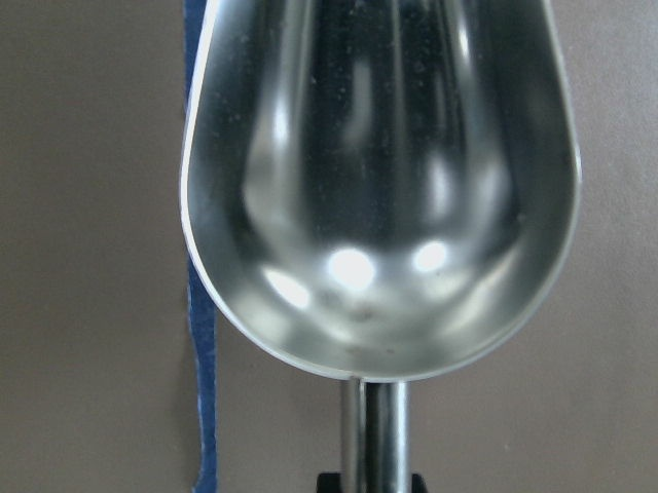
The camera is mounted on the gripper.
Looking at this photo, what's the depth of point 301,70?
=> 15 centimeters.
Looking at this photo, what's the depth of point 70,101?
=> 17 centimeters.
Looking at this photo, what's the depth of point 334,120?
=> 15 centimeters.
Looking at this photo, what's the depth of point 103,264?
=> 17 centimeters.
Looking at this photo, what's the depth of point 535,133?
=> 15 centimeters.
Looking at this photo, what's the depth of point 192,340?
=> 18 centimeters.
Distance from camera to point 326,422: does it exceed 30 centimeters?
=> No.
